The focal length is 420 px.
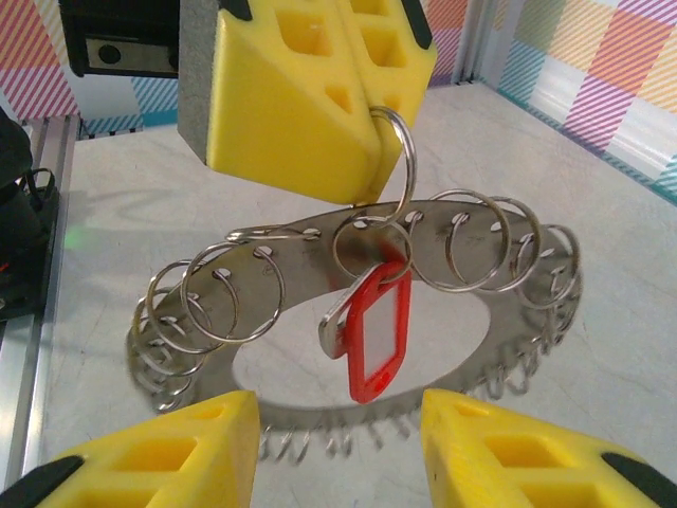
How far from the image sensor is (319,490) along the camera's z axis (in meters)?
0.275

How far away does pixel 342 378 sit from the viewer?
0.335m

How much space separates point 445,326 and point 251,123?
330 millimetres

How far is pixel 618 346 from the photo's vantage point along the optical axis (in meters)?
0.364

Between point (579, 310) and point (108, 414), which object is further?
point (579, 310)

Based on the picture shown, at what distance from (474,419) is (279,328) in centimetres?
30.5

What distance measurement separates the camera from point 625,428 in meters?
0.311

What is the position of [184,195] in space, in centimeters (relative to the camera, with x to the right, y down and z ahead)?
(-18.1, -7.3, 50.5)

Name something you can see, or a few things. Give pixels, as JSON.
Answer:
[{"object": "keyring", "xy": [513, 333]}]

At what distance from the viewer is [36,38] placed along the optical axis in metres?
0.570

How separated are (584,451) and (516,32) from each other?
848mm

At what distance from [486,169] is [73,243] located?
1.682ft

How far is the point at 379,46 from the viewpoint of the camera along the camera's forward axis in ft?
0.306

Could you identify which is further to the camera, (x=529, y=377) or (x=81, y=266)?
(x=81, y=266)

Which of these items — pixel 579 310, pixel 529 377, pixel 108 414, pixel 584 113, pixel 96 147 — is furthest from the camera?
pixel 584 113

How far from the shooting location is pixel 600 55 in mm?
606

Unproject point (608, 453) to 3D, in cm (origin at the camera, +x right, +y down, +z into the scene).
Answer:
(4.2, 3.0, 6.3)

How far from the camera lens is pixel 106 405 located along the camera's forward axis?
0.313 metres
